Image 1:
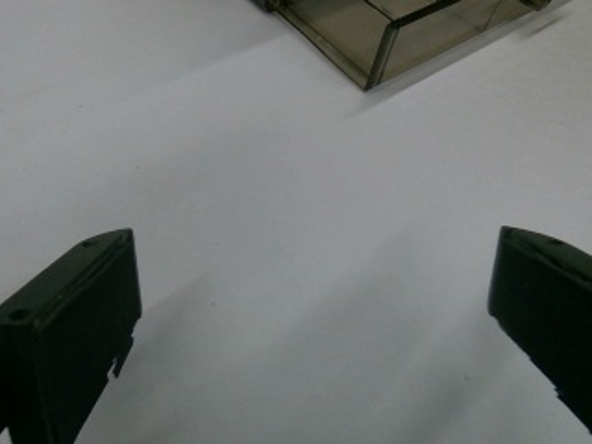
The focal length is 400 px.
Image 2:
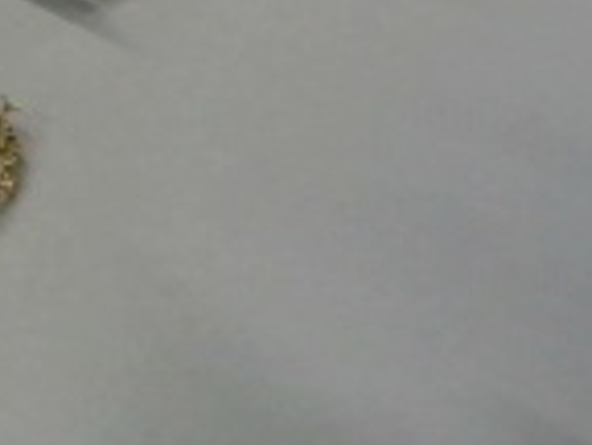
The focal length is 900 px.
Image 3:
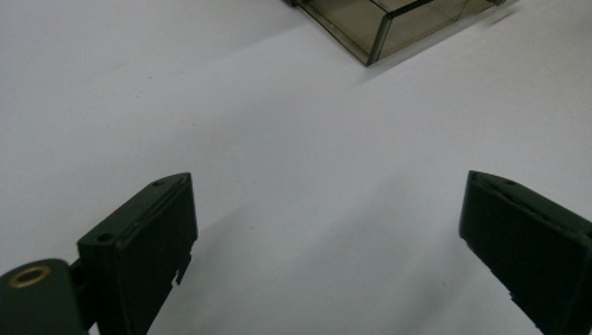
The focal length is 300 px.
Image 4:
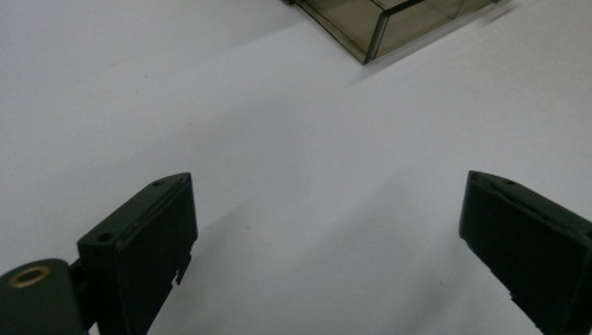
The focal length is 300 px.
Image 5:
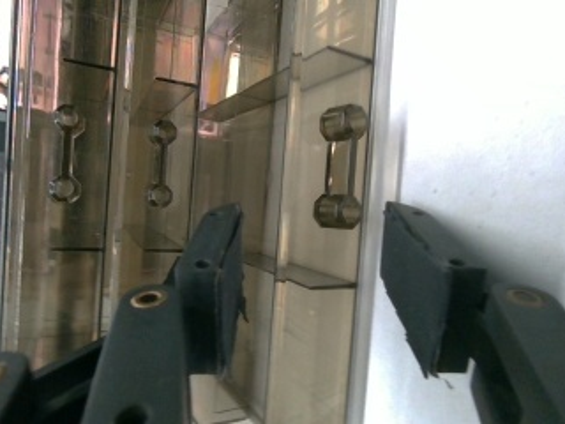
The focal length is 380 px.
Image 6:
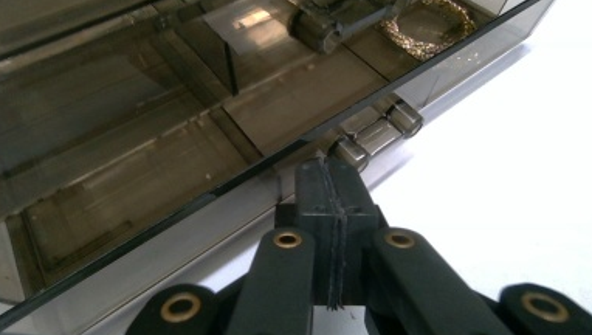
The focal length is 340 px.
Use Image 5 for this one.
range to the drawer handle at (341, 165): 10.7 centimetres
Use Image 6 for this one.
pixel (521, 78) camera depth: 15.6 centimetres
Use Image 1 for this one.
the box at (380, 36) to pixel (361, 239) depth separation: 2.2 centimetres
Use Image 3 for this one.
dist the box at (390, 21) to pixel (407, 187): 8.0 centimetres
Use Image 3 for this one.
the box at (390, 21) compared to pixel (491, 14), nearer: The box at (390, 21)
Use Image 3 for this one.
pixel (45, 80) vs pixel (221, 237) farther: Pixel (45, 80)
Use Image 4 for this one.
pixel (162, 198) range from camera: 7.4 centimetres
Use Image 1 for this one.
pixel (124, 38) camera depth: 17.7 centimetres
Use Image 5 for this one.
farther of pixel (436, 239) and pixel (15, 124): Pixel (15, 124)
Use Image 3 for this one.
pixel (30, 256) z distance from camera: 10.6 centimetres
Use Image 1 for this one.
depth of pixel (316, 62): 18.0 centimetres
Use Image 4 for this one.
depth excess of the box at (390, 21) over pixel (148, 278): 8.0 centimetres
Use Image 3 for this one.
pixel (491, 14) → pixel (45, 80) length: 27.2 centimetres
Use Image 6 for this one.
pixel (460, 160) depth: 13.1 centimetres
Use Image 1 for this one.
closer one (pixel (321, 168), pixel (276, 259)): Pixel (276, 259)
